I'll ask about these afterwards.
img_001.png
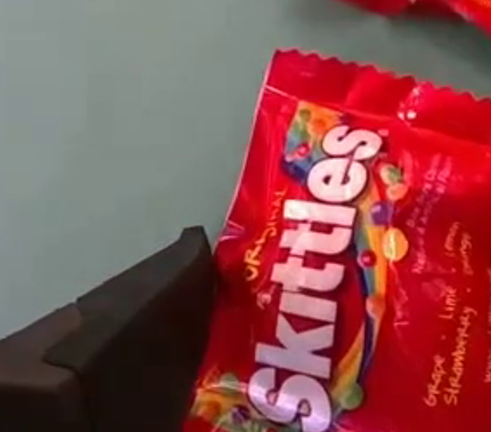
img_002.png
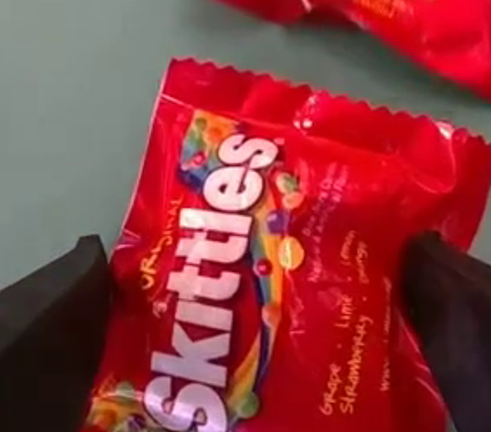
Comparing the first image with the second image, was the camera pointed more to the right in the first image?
no
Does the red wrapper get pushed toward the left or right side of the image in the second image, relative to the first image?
left
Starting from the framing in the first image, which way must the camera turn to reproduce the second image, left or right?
right
